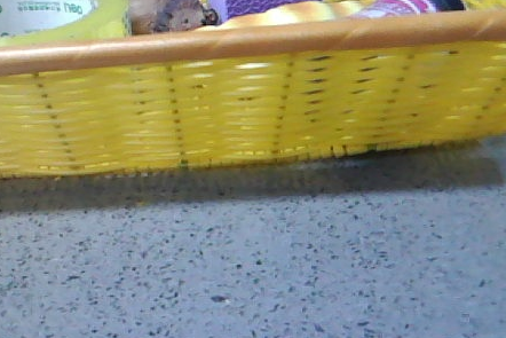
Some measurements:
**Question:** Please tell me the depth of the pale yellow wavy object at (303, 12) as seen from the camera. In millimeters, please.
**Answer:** 281 mm

